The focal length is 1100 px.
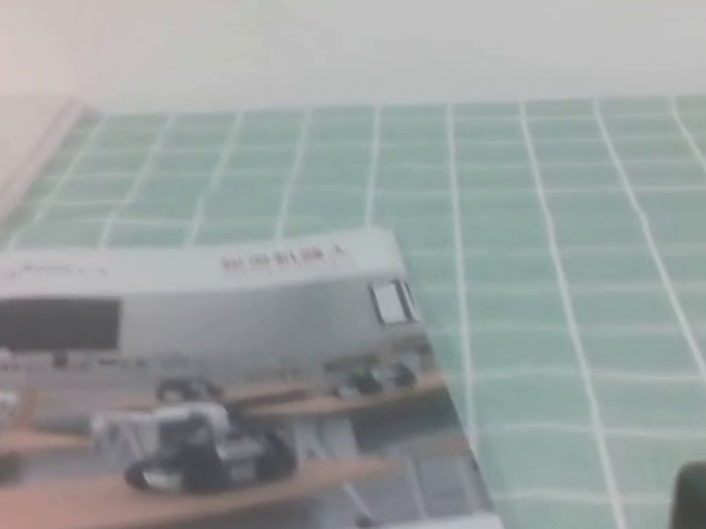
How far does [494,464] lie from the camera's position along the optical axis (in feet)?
1.310

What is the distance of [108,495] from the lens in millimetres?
386

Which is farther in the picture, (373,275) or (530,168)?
(530,168)

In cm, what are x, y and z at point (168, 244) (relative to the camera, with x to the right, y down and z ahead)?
(-9.8, -1.1, 58.0)

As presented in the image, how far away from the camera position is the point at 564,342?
0.474m

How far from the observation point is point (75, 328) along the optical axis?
0.495 m

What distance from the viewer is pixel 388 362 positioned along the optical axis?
18.07 inches

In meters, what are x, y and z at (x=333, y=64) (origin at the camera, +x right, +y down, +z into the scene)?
(-0.013, -0.134, 0.747)

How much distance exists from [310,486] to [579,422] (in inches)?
4.26

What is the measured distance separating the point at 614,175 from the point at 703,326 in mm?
171

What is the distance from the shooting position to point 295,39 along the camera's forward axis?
2.426 feet

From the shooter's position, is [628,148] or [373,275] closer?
[373,275]

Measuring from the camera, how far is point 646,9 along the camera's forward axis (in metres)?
0.718

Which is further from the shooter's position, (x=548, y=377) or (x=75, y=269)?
(x=75, y=269)

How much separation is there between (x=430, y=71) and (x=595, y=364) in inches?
13.26

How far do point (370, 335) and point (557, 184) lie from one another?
19.7cm

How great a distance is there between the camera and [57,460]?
405 millimetres
